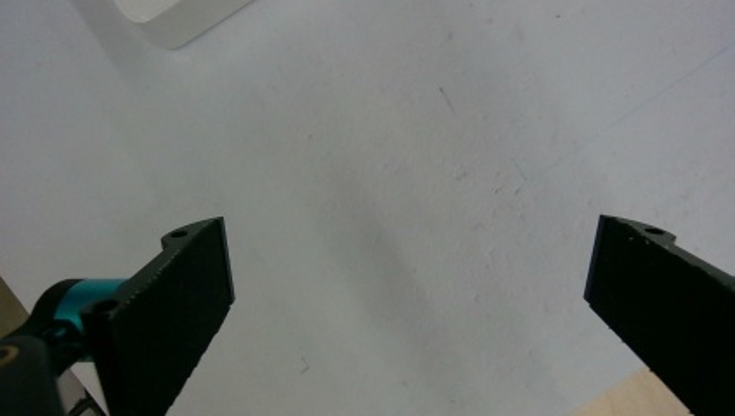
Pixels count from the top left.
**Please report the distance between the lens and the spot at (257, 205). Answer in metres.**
0.188 m

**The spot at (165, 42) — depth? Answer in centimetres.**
17.5 cm

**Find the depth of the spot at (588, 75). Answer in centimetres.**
19.1 cm

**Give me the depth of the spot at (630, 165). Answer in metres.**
0.194 m

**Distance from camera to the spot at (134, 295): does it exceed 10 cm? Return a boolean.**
False

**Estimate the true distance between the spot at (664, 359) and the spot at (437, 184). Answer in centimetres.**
12.7 cm

